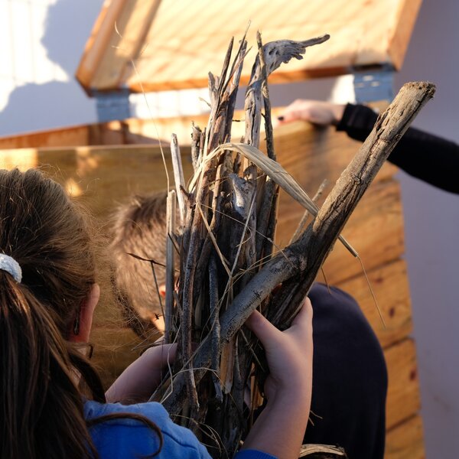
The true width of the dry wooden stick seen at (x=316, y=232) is 0.04 m.
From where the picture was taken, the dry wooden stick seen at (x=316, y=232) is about 1.48 m away.
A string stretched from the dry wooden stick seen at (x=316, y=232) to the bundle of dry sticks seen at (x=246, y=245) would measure 0.09 m.
